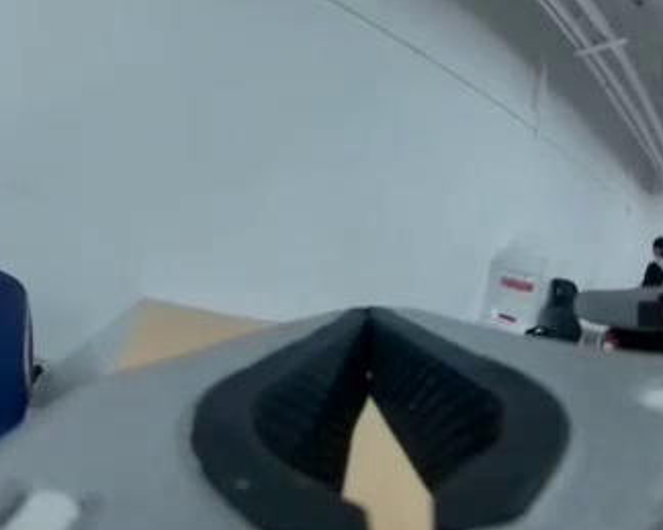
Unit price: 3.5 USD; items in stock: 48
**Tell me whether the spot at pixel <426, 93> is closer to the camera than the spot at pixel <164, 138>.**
no

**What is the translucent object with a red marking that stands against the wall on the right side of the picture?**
A clear plastic bottle or jug

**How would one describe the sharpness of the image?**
Soft and somewhat blurry

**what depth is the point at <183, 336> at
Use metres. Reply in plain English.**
1.07m from the camera.

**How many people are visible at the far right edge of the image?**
There is one person partly visible at the far right edge.

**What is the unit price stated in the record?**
The stated unit price is 3.5 USD.

